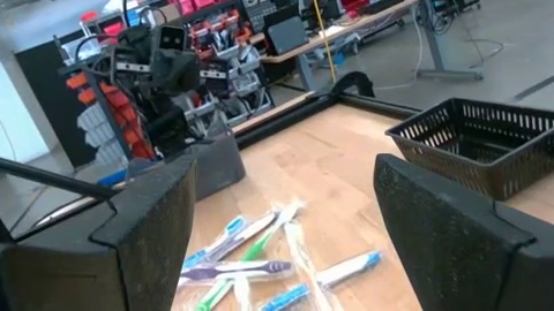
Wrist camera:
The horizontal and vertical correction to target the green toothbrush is 4.3 centimeters to the left and 25.7 centimeters down.
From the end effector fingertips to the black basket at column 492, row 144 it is 42.7 centimeters.
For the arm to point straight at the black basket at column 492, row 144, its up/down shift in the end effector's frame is 14.0 centimeters down.
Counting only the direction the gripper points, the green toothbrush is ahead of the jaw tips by 19.0 centimeters.
